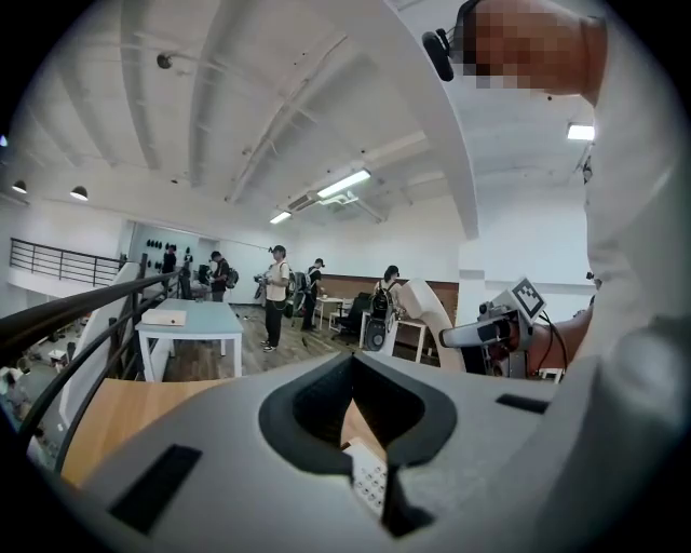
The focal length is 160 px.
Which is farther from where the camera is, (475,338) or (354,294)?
(354,294)

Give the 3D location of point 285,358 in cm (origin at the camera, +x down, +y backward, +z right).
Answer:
(128.2, -215.0, -93.7)

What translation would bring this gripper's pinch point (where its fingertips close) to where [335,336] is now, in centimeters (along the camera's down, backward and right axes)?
(136.6, -328.7, -30.7)

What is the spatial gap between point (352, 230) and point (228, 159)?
3.49 meters

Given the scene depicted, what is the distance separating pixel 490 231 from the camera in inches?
85.54

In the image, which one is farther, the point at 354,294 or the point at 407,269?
the point at 354,294

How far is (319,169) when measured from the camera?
295.5cm

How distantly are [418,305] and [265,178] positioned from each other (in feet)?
14.58

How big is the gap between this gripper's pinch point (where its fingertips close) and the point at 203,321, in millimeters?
1589

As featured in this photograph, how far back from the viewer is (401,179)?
270.8 centimetres

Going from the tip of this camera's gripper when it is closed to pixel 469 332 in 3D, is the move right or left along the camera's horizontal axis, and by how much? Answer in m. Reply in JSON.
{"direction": "right", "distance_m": 0.146}

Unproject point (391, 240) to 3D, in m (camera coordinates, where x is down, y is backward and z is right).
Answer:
(-0.703, -3.542, 0.951)

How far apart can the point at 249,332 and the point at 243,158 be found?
3.59 metres

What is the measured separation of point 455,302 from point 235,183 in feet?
18.64

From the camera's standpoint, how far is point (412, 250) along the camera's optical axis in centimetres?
320.1

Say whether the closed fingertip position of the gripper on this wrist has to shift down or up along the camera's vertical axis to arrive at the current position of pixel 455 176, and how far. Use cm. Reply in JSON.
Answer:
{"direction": "up", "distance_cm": 82.1}

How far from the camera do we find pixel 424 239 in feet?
10.00

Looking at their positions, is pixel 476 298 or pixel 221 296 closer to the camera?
pixel 476 298

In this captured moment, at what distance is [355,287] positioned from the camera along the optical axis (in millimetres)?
4161

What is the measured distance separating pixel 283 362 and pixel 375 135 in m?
3.58

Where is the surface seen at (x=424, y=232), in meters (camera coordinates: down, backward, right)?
(-0.783, -3.052, 1.526)

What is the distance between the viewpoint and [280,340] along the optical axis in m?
2.77

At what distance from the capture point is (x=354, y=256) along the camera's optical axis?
4220mm

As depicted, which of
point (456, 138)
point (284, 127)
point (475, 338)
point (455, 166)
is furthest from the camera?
point (284, 127)

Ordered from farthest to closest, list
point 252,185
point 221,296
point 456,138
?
point 252,185, point 221,296, point 456,138

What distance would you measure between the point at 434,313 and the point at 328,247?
4.82 meters

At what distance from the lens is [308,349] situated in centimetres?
259.4
